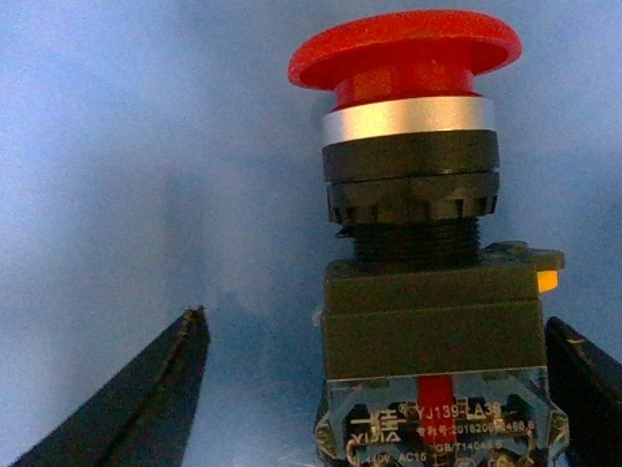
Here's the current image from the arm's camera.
- Horizontal and vertical move so the jaws point at the button at (409,72)? No need to be exact. Don't use digits.
- Right by zero inches; up by two inches
- How far off is the blue tray at (76,167) from the hand's fingertips? No need to be exact. Don't use digits.
- Three inches
